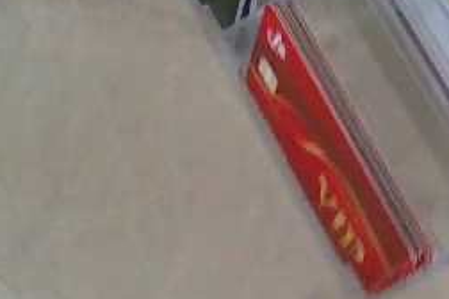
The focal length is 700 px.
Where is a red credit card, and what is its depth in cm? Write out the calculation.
Position in the image: (364, 230)
Edge pixels: (256, 37), (401, 279)
Span in the image = √((401 − 256)² + (279 − 37)²) = 282 px
Real span ≈ 8.7 cm
Depth = focal length × real span / span in the image = 700 × 8.7 / 282 = 21.6 cm
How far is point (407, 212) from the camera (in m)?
0.19
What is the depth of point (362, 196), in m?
0.20
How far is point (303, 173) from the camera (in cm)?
23.0
